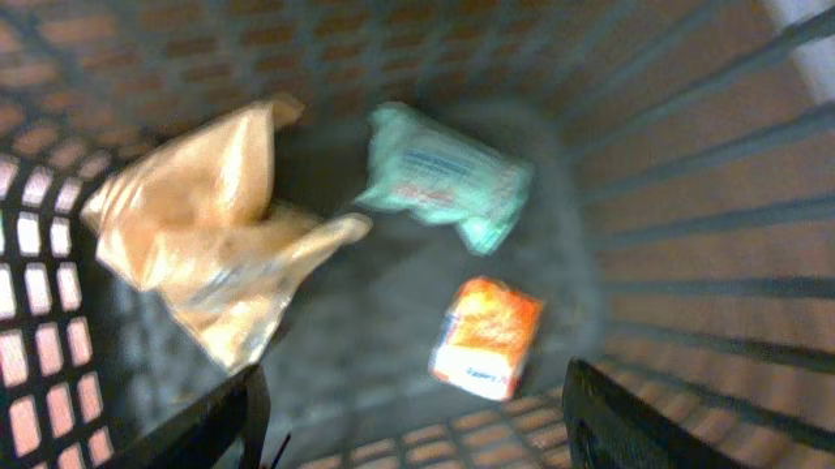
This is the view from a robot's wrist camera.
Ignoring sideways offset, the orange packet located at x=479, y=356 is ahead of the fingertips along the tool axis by 16.2 centimeters.
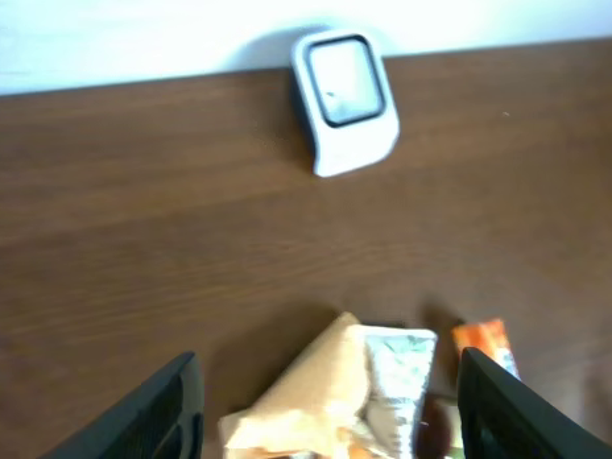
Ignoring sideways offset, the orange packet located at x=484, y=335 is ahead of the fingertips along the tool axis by 24.7 centimeters.
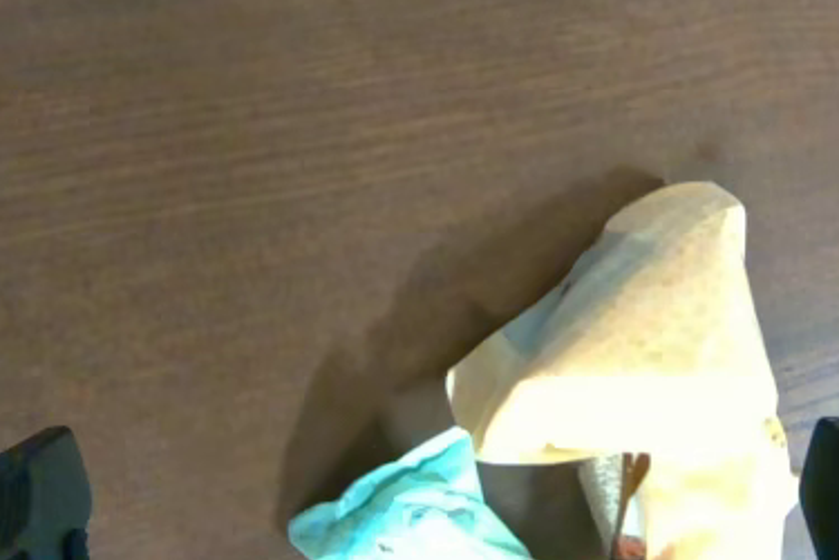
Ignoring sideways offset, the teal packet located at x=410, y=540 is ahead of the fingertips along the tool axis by 11.0 centimeters.
